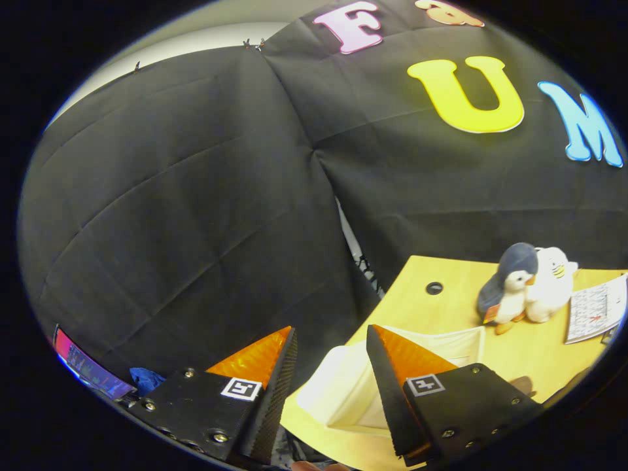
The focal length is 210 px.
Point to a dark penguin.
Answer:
(506,280)

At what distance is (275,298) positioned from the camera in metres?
0.769

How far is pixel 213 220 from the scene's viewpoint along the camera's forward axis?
0.634m

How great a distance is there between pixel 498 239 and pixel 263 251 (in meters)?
0.814

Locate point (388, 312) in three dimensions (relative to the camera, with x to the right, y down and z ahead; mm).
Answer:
(218, 259, 567)

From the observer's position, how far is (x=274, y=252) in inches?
30.16

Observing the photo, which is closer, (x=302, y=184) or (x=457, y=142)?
(x=457, y=142)

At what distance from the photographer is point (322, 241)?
889 mm

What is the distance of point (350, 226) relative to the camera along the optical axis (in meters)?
1.022

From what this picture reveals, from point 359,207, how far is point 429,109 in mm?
531

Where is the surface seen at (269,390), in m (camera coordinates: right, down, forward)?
(-0.020, 0.074, 0.066)

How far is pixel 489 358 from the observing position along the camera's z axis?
26.7 cm

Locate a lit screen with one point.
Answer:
[88,369]

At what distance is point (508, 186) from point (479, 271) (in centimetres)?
31.9

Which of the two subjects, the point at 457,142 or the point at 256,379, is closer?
the point at 256,379

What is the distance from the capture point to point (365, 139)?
0.695 metres

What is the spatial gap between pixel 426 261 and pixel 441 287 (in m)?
0.155

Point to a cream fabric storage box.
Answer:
(356, 385)

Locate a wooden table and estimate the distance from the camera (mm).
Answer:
(461, 294), 479 mm

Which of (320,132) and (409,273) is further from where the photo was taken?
(320,132)

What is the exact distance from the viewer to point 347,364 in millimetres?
464

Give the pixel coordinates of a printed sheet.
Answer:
[598,307]
